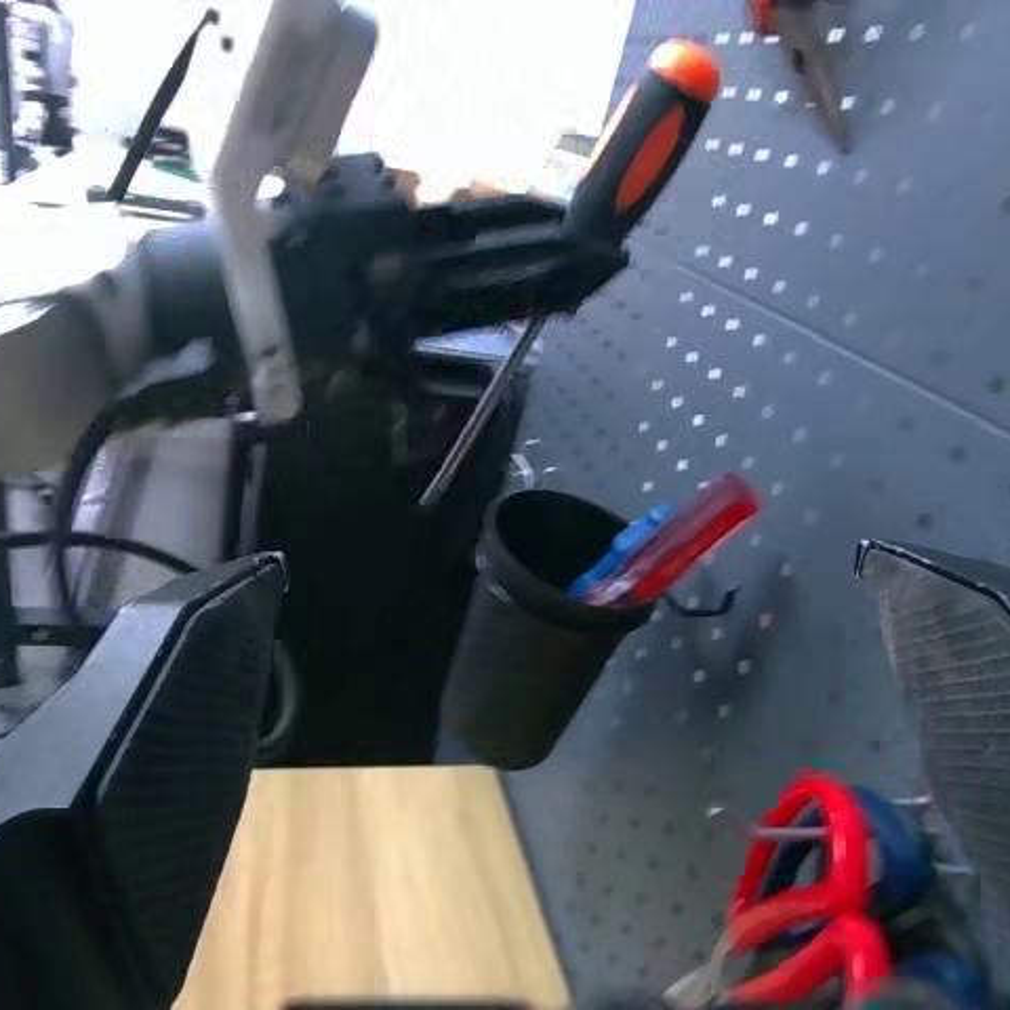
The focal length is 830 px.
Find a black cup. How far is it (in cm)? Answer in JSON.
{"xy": [531, 621], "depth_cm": 35.7}
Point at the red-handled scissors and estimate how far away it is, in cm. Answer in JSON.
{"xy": [827, 882], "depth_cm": 23.9}
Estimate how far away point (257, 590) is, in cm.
9.6
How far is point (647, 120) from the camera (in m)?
0.226
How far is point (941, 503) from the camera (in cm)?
25.7
